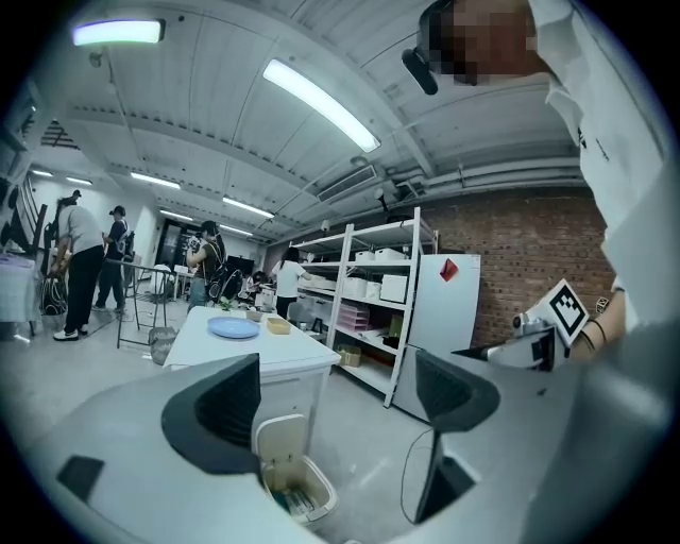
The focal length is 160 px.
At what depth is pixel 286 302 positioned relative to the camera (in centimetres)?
235.3

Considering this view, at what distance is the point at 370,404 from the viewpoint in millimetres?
1357

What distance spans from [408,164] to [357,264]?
1.63 m

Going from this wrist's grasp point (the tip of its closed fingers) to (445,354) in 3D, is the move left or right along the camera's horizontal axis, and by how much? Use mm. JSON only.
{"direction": "right", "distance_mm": 889}

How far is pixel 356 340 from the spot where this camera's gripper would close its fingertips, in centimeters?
256.2

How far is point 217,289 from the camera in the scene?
1456 millimetres

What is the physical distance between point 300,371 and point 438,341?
1.20 m

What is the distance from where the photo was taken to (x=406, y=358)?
1359 millimetres

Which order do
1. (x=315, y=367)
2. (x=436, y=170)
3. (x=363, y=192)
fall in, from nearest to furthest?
(x=315, y=367), (x=436, y=170), (x=363, y=192)

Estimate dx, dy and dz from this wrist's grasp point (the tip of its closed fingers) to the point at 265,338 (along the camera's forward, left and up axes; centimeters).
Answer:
(59.8, 36.2, -26.1)

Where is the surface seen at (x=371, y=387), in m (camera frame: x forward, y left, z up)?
(1.675, -0.400, -1.372)

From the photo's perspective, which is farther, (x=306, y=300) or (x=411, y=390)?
(x=306, y=300)

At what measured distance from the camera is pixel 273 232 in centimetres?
512.6

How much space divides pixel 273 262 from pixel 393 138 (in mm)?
4736

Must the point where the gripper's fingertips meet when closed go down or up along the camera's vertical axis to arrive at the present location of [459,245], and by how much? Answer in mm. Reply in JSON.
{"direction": "up", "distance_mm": 399}

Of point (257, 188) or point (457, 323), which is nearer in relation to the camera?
point (457, 323)

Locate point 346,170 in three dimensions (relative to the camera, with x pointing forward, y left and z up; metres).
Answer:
(2.334, -0.142, 1.674)

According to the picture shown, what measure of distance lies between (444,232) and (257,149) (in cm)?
302.9

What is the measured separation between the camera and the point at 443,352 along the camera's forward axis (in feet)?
3.70

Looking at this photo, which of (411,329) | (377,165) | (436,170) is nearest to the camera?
(411,329)

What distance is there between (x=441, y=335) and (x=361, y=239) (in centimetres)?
167.5

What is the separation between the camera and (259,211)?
346.3 centimetres

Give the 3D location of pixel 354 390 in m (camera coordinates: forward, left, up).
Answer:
(1.584, -0.184, -1.332)

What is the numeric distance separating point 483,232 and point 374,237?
141.6 centimetres

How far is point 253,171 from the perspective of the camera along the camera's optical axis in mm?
2566

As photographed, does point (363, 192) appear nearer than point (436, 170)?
No

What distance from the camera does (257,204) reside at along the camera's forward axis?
12.992 ft
